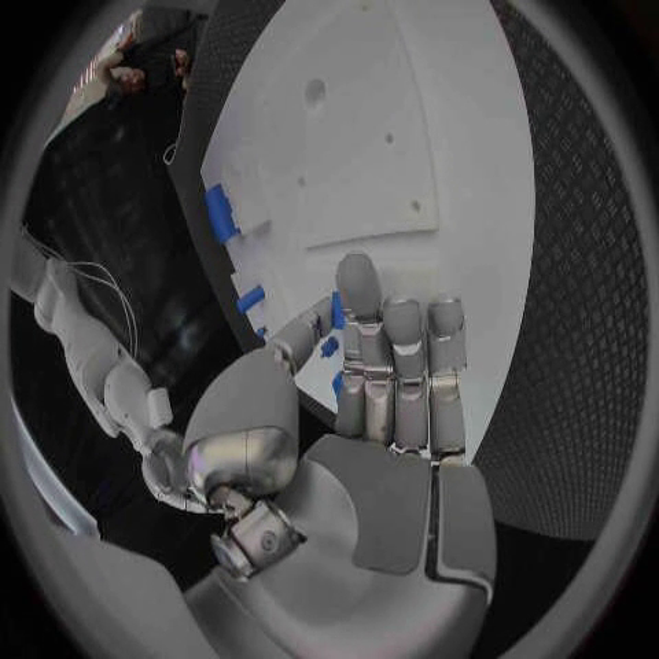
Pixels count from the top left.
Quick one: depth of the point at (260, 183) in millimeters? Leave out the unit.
148

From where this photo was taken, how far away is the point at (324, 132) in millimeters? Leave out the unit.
87

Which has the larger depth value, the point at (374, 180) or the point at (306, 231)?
point at (306, 231)

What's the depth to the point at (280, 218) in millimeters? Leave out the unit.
157

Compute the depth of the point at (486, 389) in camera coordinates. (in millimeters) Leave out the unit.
101

